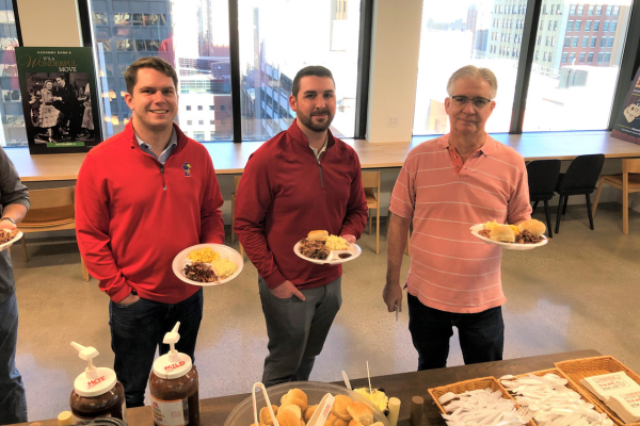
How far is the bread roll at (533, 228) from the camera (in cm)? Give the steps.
Opposite edges: (518, 224), (545, 230)
True size ≈ 10.5 cm
Size in the image = √((545 - 518)² + (230 - 224)²) = 28 px
Focal length ≈ 460 px
Distance = focal length × true size / size in the image = 460 × 10.5 / 28 = 172.5 cm
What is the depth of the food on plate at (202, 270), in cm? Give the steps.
Opposite edges: (183, 271), (215, 271)
True size ≈ 11.8 cm
Size in the image = 215 - 183 = 32 px
Distance = focal length × true size / size in the image = 460 × 11.8 / 32 = 169.6 cm
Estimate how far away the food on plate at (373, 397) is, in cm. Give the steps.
Opposite edges: (354, 388), (387, 414)
True size ≈ 11.5 cm
Size in the image = √((387 - 354)² + (414 - 388)²) = 42 px
Distance = focal length × true size / size in the image = 460 × 11.5 / 42 = 126.0 cm
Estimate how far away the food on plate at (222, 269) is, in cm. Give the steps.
Opposite edges: (216, 274), (235, 263)
True size ≈ 8.7 cm
Size in the image = √((235 - 216)² + (274 - 263)²) = 22 px
Distance = focal length × true size / size in the image = 460 × 8.7 / 22 = 181.9 cm
